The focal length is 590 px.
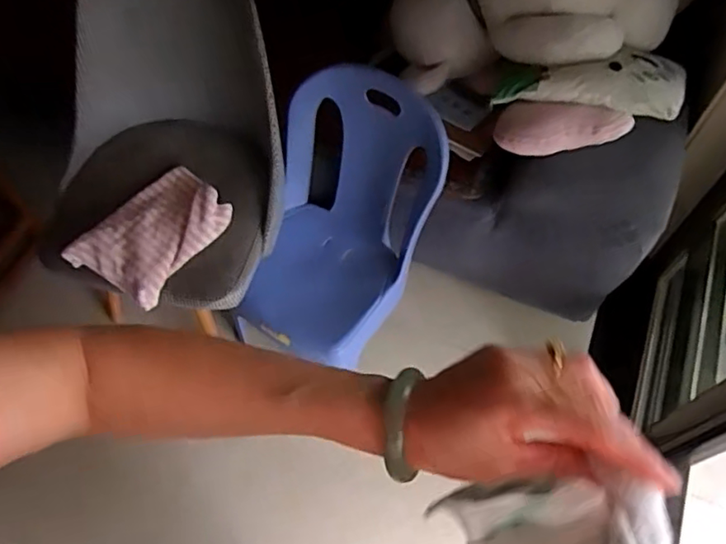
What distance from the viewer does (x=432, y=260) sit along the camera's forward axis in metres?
1.34

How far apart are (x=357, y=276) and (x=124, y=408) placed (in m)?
0.95

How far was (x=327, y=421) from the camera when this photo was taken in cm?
35.0

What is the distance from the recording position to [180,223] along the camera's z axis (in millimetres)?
1121

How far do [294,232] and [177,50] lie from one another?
0.44 meters

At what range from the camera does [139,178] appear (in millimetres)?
1316

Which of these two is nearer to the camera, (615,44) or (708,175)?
(615,44)

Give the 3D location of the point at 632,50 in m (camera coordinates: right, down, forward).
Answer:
(0.523, -0.430, 1.149)

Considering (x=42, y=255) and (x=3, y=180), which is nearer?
(x=42, y=255)

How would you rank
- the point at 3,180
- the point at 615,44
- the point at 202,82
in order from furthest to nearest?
the point at 3,180, the point at 202,82, the point at 615,44

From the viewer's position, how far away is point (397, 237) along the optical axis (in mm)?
1261

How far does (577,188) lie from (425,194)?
0.979 ft

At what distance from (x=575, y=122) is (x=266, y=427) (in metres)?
0.93

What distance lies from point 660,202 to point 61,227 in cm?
123.6

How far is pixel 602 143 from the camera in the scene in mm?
1093

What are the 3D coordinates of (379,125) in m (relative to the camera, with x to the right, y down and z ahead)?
(0.033, -0.286, 1.154)

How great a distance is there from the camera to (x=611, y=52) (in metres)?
1.08

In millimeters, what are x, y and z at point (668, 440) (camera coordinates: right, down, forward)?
(527, 291, 1020)

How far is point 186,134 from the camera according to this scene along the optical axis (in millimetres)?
1291

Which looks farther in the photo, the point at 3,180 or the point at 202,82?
the point at 3,180

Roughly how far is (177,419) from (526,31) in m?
1.03

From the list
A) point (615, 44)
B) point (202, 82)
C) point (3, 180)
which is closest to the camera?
point (615, 44)

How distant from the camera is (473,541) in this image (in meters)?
0.58
